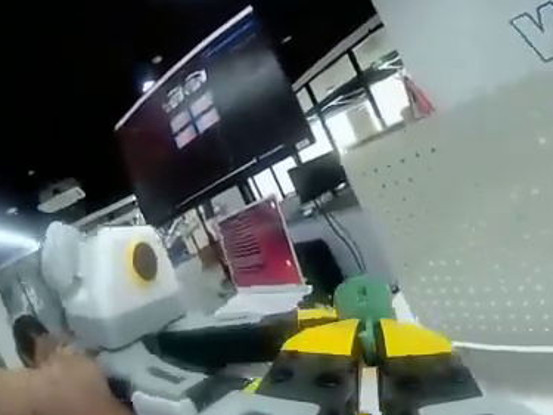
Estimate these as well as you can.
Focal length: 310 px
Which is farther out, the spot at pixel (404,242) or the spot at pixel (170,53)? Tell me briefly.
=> the spot at pixel (170,53)
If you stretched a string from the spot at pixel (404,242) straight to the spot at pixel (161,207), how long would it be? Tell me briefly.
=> roughly 0.687 meters
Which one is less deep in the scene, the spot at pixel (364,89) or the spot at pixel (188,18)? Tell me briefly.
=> Going with the spot at pixel (188,18).
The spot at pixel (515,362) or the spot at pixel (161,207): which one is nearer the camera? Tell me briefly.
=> The spot at pixel (515,362), I think.
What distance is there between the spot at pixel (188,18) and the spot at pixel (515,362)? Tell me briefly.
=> Approximately 3.006 meters.
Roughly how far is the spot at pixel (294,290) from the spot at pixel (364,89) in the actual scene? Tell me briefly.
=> I'd say 3.770 meters.
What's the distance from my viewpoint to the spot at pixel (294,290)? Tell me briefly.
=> 0.768 meters, roughly.
